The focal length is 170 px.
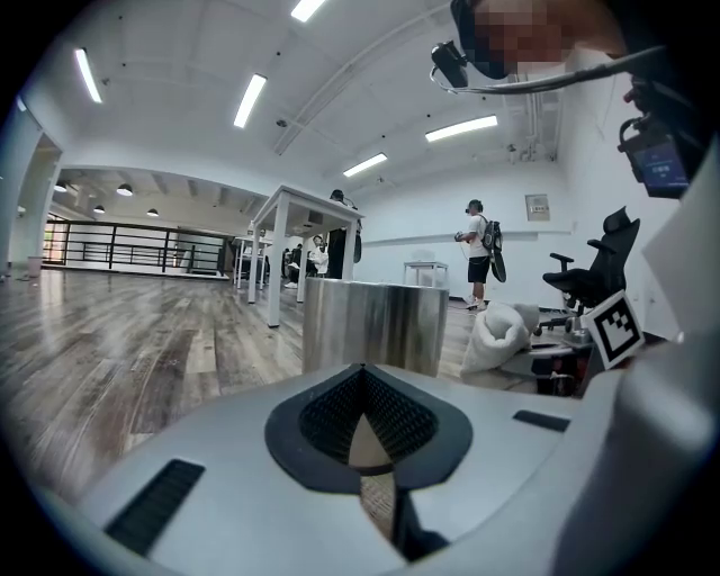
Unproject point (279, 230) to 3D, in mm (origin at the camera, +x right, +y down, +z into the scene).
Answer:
(-431, -295, 826)

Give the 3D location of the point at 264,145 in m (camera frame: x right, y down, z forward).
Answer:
(-2.435, -3.556, 3.236)

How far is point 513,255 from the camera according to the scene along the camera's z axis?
2.705m

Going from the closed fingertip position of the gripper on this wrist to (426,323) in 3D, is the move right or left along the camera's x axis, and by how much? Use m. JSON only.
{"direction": "right", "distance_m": 0.071}

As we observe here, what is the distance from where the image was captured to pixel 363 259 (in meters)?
5.503

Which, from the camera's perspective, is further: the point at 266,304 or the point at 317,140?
the point at 317,140

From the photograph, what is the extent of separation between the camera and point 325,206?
3.237ft

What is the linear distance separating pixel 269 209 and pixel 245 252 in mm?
2281

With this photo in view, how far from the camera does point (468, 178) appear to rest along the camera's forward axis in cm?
313.5

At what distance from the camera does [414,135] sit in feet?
9.179

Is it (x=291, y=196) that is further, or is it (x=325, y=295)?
(x=291, y=196)

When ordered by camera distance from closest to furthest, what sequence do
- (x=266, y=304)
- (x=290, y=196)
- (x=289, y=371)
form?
(x=289, y=371)
(x=290, y=196)
(x=266, y=304)

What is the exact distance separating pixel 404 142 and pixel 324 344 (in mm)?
4427

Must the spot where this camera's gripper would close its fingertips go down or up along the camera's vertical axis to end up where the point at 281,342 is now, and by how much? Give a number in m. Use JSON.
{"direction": "down", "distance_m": 0.195}

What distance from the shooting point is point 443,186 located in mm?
3557

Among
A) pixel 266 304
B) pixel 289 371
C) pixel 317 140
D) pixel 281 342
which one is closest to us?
pixel 289 371

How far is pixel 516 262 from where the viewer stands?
2664mm

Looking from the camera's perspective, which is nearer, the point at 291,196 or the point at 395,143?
the point at 291,196

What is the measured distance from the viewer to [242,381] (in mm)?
370

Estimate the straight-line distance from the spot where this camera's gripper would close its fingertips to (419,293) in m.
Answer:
0.106

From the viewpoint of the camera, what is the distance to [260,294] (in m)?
2.025

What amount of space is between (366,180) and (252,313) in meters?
5.016

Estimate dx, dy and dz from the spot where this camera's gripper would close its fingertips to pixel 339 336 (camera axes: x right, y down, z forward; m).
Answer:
(-0.035, 0.009, 0.091)

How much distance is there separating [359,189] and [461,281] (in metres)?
4.068

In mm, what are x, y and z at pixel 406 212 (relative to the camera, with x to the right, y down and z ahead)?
(1223, -1987, 4282)

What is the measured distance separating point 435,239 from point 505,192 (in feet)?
6.154

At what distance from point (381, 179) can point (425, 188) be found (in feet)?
3.811
